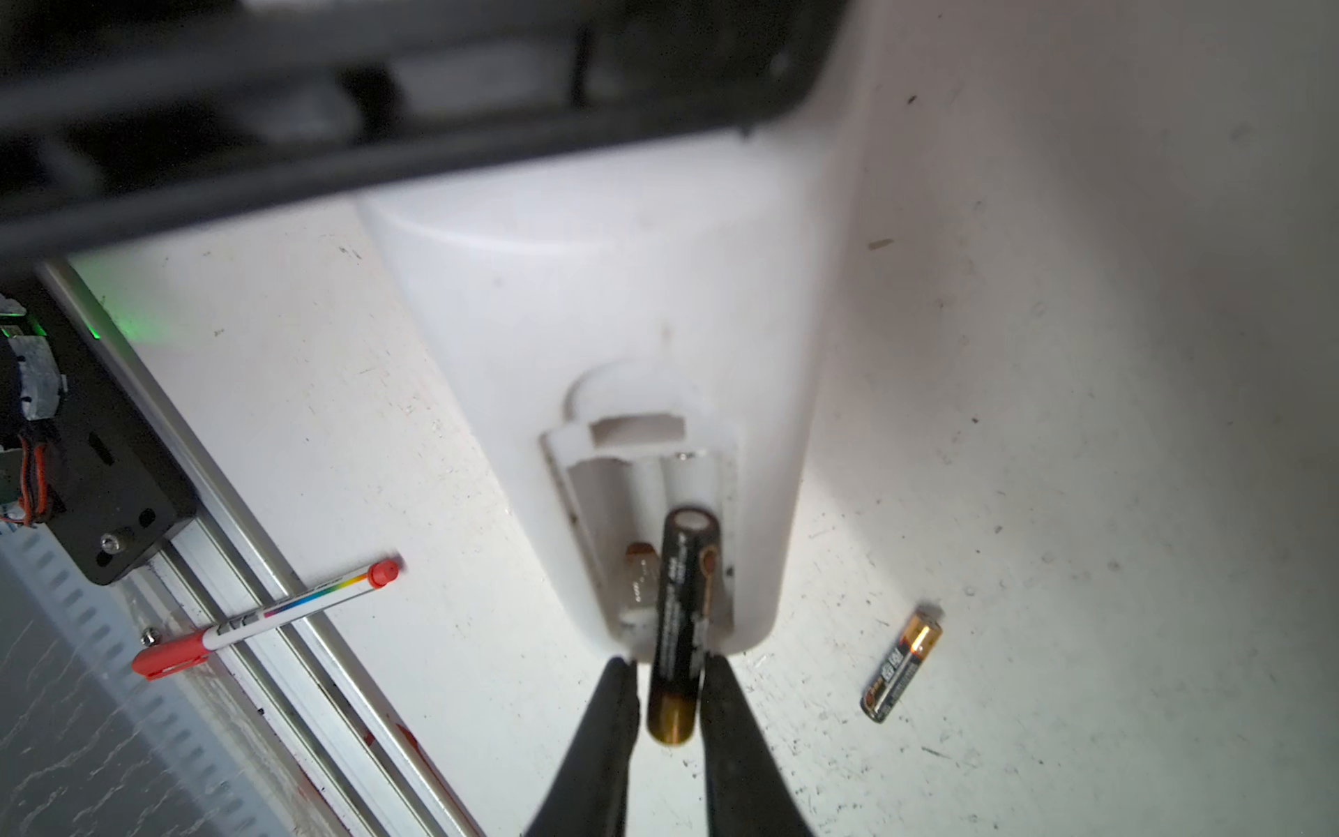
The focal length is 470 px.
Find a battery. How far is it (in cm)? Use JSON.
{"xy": [923, 632], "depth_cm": 17.6}
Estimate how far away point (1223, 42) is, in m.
0.141
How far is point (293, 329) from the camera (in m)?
0.203
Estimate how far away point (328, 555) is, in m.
0.220
